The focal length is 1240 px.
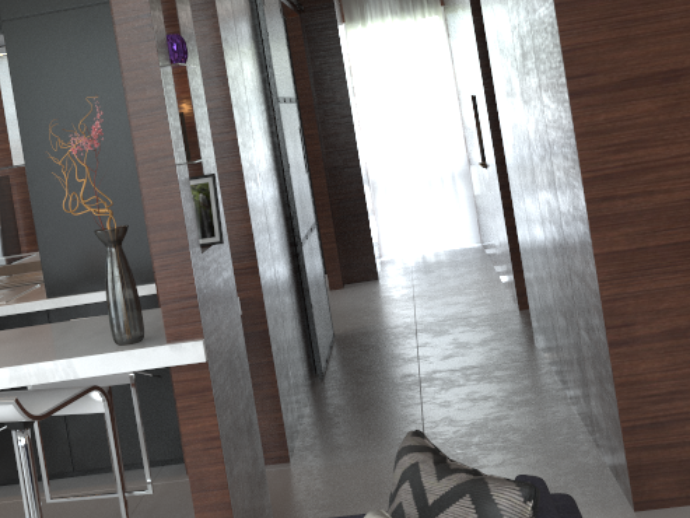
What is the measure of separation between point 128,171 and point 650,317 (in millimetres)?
2189

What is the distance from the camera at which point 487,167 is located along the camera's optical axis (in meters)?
8.18

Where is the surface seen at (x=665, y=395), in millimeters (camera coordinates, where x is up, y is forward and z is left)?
(-400, 3845, -948)

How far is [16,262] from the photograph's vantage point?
18.8 feet

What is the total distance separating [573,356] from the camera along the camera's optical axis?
488cm

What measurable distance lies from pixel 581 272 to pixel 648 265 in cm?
39

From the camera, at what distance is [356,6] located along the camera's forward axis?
35.1ft

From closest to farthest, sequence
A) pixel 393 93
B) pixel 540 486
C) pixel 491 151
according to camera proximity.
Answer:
pixel 540 486, pixel 491 151, pixel 393 93

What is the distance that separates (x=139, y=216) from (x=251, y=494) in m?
1.51

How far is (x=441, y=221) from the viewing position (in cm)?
1091

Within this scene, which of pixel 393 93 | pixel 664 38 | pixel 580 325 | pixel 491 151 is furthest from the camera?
pixel 393 93

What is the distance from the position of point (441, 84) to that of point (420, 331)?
3.96 m

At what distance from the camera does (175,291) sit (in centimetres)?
348

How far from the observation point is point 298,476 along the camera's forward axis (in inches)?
187

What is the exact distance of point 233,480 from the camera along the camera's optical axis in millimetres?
3627

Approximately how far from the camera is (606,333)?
12.6 feet

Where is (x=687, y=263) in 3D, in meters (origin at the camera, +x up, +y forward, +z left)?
(-0.01, 3.79, -1.01)

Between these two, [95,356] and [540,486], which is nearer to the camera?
[540,486]

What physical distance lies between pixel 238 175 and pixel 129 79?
143 cm

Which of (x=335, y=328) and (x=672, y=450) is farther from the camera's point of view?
(x=335, y=328)

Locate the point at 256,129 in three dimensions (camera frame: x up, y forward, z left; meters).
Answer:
(0.58, 5.47, 0.39)

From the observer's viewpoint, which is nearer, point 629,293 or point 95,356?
point 95,356

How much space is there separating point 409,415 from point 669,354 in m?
1.78
